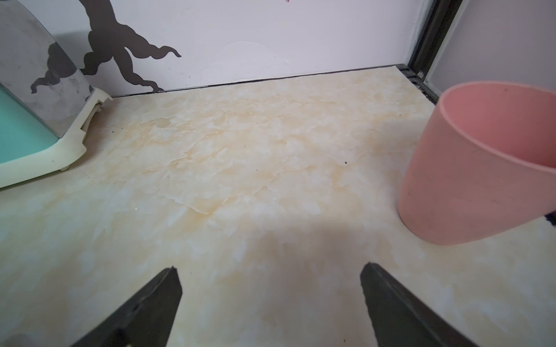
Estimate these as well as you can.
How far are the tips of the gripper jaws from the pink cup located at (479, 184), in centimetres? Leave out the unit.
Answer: 12.5
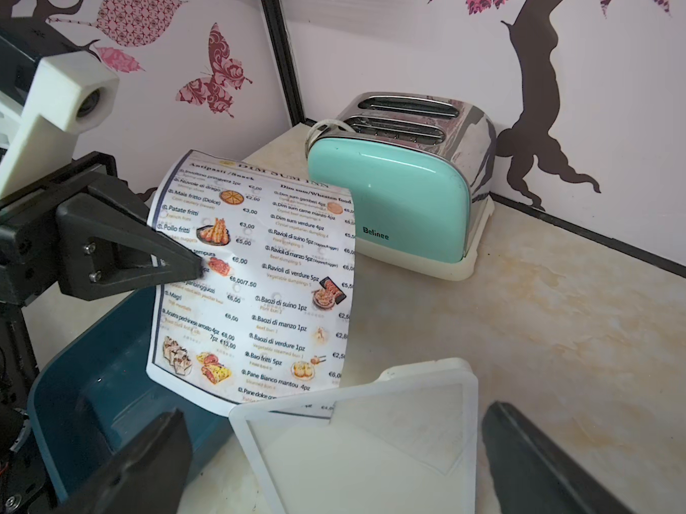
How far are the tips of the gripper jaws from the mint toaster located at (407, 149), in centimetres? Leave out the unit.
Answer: 37.5
